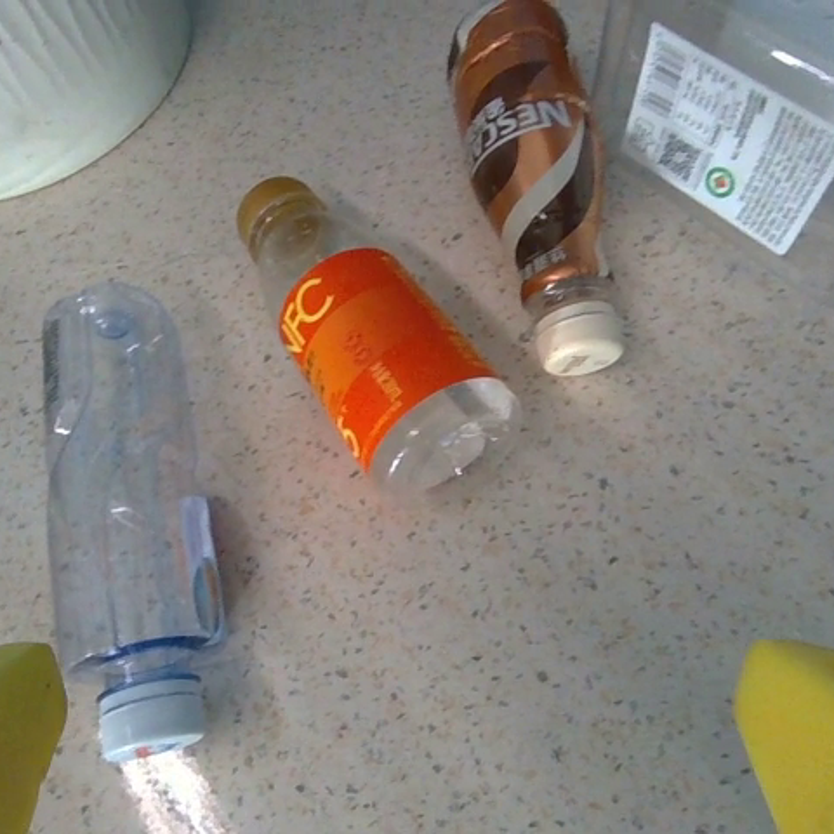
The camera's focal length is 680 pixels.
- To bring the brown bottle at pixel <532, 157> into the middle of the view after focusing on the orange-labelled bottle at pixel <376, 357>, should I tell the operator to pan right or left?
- right
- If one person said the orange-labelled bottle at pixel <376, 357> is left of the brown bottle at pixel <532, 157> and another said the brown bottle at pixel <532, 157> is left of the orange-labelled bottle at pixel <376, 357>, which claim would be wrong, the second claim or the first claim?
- the second claim
